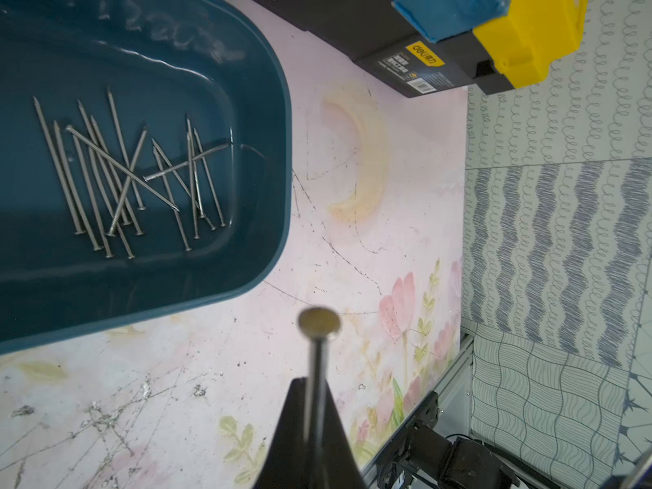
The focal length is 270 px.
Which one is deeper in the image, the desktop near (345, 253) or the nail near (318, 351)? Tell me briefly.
Farther: the desktop
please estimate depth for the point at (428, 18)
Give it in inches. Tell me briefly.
Looks like 8.2 inches.
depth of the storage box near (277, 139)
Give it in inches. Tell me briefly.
Looks like 7.9 inches.
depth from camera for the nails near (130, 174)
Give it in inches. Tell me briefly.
That's 6.9 inches.
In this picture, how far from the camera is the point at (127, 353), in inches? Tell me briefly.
Somewhere near 7.6 inches.
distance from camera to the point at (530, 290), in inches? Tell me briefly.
The point at (530, 290) sits about 24.4 inches away.
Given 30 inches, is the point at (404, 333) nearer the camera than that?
yep
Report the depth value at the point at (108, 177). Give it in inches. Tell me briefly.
The depth is 6.6 inches.
